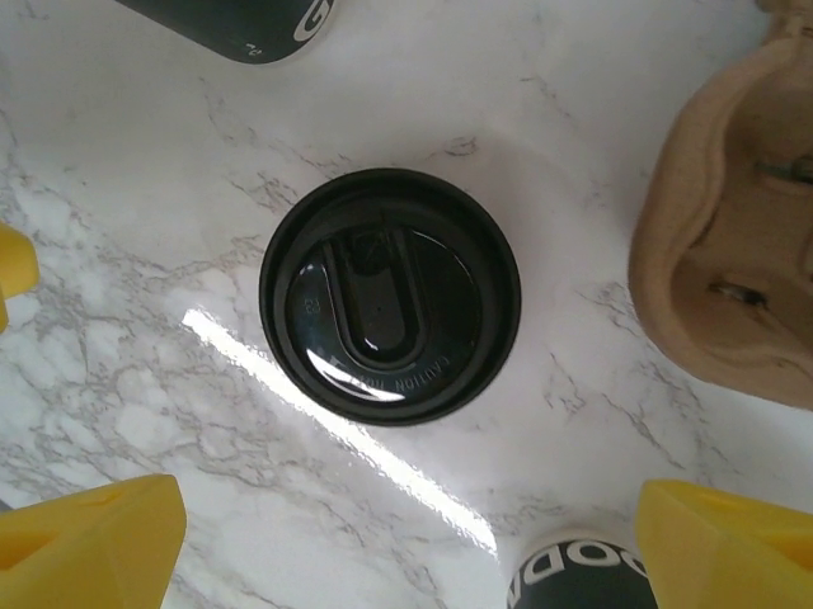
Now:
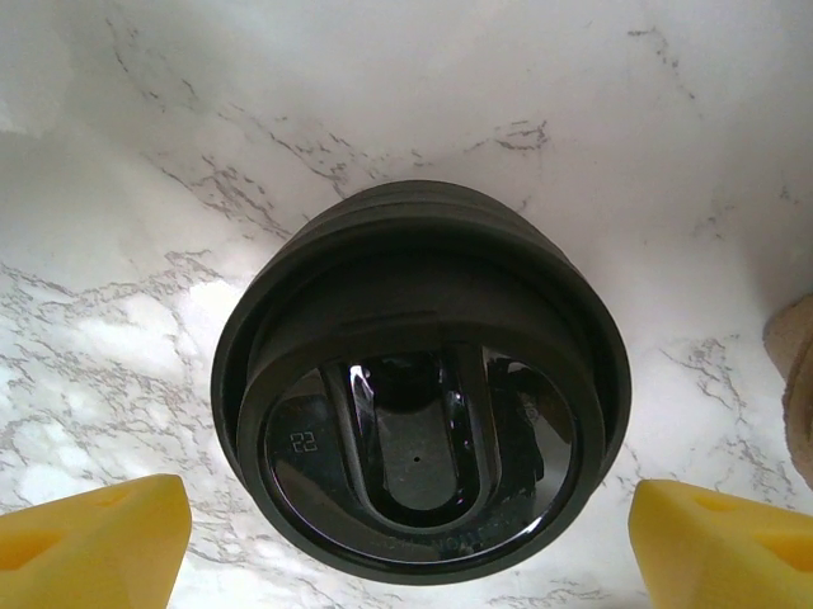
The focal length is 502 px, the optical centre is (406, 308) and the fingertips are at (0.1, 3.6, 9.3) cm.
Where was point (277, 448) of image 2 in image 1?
[297, 308]
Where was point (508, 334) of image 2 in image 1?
[425, 219]
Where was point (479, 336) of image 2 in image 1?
[407, 219]
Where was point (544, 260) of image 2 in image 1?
[458, 199]
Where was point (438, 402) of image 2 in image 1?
[388, 268]
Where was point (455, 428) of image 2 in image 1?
[400, 284]
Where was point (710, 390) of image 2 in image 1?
[620, 322]
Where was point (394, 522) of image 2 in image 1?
[368, 358]
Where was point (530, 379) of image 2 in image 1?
[442, 252]
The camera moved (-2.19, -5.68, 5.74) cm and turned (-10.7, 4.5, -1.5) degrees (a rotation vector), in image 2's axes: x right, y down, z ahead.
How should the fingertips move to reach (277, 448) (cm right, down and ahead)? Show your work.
Match in image 1: (297, 308)
Lens distortion: small
Without the rotation = (297, 308) rotated by (10.7, -4.5, 1.5) degrees = (254, 209)
Parallax in y = 209 − 448 = -239 px
Pixels from centre = 209 − 308 = -99 px
Depth = (focal length × move down − pixels from centre × move ahead) / parallax = (502 × (-5.68) − (-99) × 5.74) / (-239) = (-2851.36 − (-568.26)) / (-239) = -2283.1 / (-239) = 9.6 cm
Right of the camera = (x − centre x) × depth / focal length = (277 − 406) × 9.6 / 502 = -2.5 cm
Down from the camera = (y − centre y) × depth / focal length = (448 − 308) × 9.6 / 502 = 2.7 cm
Offset = (right, down, depth) − fingertips = (-2.5, 2.7, 9.6) − (0.1, 3.6, 9.3) = (-2.6, -0.9, 0.3) cm
Between the fingers? maybe
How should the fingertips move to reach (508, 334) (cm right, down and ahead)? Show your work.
Match in image 1: (425, 219)
Lens distortion: small
Without the rotation = (425, 219) rotated by (10.7, -4.5, 1.5) degrees = (389, 118)
Parallax in y = 118 − 334 = -216 px
Pixels from centre = 118 − 308 = -190 px
Depth = (focal length × move down − pixels from centre × move ahead) / parallax = (502 × (-5.68) − (-190) × 5.74) / (-216) = (-2851.36 − (-1090.6)) / (-216) = -1760.76 / (-216) = 8.2 cm
Right of the camera = (x − centre x) × depth / focal length = (508 − 406) × 8.2 / 502 = 1.7 cm
Down from the camera = (y − centre y) × depth / focal length = (334 − 308) × 8.2 / 502 = 0.4 cm
Offset = (right, down, depth) − fingertips = (1.7, 0.4, 8.2) − (0.1, 3.6, 9.3) = (1.6, -3.2, -1.1) cm
Between the fingers? no
